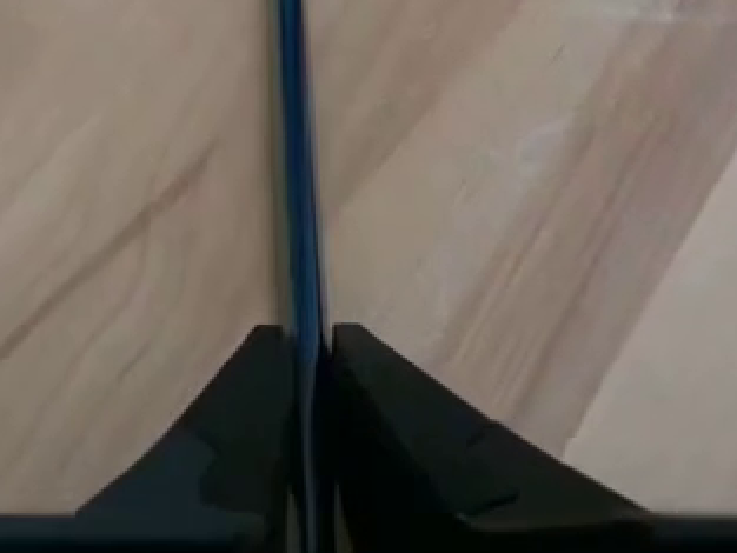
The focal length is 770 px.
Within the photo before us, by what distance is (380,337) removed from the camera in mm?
106

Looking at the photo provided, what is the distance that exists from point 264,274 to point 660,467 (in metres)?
0.056

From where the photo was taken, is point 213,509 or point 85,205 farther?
point 85,205

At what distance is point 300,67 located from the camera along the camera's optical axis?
124 millimetres

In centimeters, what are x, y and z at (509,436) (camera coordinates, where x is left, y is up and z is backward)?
(-1.3, -1.5, -7.6)

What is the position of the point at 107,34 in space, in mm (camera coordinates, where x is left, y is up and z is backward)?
(44, 41, -122)

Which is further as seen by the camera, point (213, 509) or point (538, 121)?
point (538, 121)

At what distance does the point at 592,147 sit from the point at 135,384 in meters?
0.079

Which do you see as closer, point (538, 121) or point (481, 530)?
point (481, 530)

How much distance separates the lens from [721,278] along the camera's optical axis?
0.392 feet

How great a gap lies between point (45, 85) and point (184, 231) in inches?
1.41

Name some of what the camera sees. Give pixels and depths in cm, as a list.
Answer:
- dark pencil [288,78]: 12.3 cm

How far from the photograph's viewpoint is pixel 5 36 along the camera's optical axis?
11.8cm

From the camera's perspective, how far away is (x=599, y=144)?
0.416 feet

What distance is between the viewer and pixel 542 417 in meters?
0.106

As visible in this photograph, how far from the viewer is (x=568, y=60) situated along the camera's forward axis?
0.134m

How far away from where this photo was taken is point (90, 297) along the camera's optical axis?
10.1 cm
